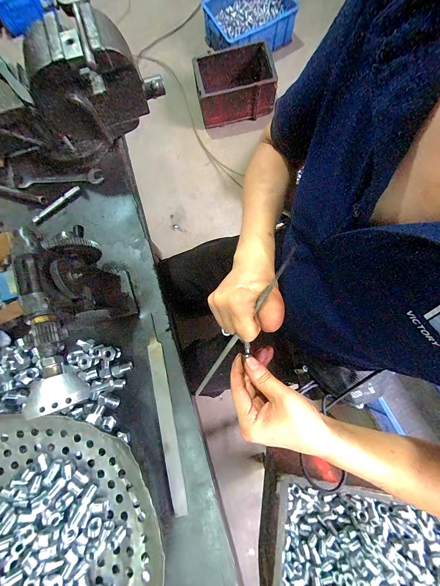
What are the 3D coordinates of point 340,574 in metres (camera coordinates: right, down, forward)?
(0.206, 0.484, 0.391)

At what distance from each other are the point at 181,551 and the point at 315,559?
268 mm

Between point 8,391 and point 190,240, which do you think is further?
point 190,240

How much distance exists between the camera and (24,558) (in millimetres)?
275

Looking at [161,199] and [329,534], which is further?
[161,199]

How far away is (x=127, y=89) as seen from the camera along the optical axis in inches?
16.12

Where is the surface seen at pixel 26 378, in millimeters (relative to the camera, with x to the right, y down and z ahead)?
(-301, 134, 356)

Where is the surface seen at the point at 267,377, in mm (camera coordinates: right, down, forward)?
(49, 88, 239)

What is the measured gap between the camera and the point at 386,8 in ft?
0.732

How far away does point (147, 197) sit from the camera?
104.7 cm

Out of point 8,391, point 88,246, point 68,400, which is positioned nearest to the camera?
point 68,400

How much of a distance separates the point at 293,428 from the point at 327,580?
424 mm

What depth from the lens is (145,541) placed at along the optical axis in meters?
0.292

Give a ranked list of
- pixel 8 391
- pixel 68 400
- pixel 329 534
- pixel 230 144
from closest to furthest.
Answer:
1. pixel 68 400
2. pixel 8 391
3. pixel 329 534
4. pixel 230 144

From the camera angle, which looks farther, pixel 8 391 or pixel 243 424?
pixel 8 391

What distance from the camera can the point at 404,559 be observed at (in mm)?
368

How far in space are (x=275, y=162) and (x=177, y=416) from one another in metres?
0.412

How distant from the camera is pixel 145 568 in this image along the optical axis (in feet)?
0.942

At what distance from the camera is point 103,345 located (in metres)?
0.378

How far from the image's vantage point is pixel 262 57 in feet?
3.741

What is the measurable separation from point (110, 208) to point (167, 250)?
0.600m

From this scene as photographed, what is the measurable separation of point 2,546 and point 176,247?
3.101ft

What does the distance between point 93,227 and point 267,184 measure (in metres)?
0.333
